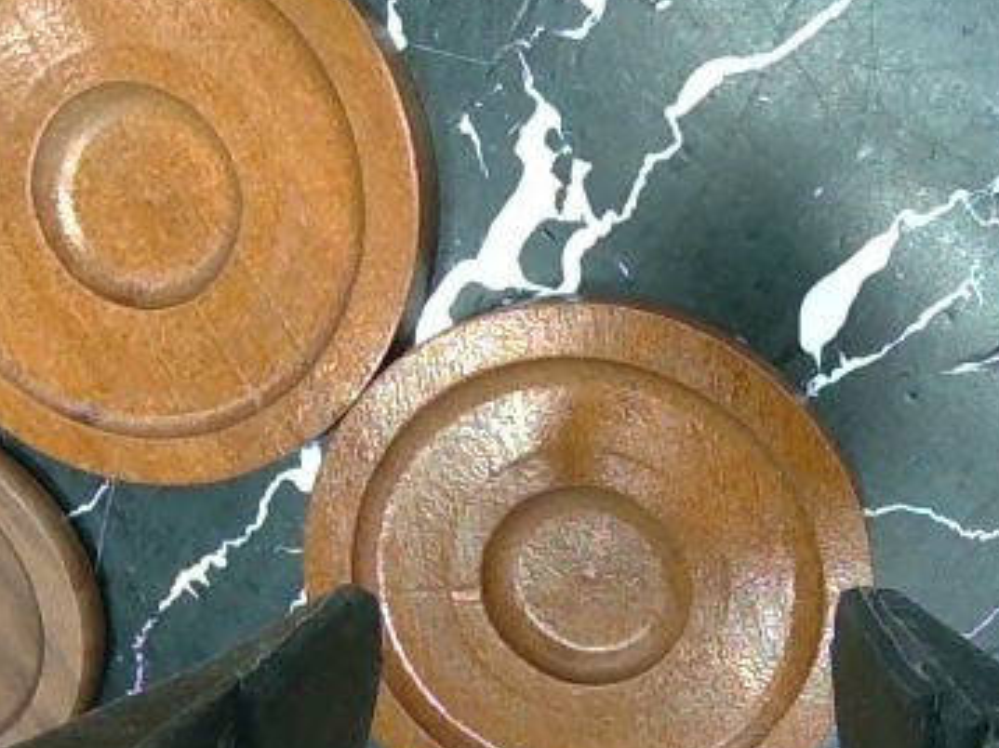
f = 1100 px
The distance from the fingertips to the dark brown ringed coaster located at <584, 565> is 63 mm.
